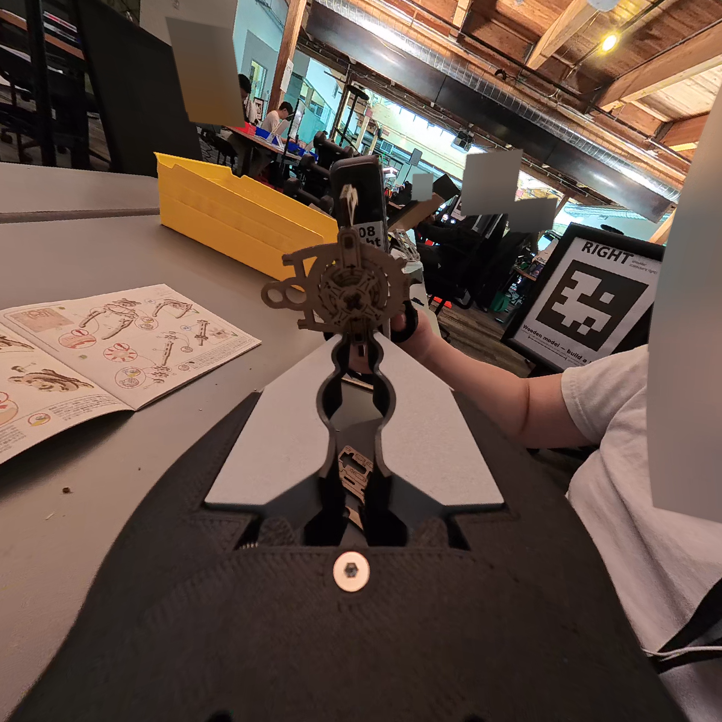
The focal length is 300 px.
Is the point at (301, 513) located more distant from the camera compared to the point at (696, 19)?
No
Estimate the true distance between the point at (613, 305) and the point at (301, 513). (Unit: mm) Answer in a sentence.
The straight-line distance between the point at (613, 305) and the point at (301, 513) is 787 mm.
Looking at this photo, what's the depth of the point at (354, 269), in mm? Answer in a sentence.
Measured from the camera, the point at (354, 269) is 128 mm away.
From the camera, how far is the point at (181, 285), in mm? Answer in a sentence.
Measured from the camera, the point at (181, 285) is 380 mm away.
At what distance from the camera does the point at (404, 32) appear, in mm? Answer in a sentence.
In camera coordinates, the point at (404, 32) has a depth of 4429 mm.
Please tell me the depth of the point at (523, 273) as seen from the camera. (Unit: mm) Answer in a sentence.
The depth of the point at (523, 273) is 4242 mm.
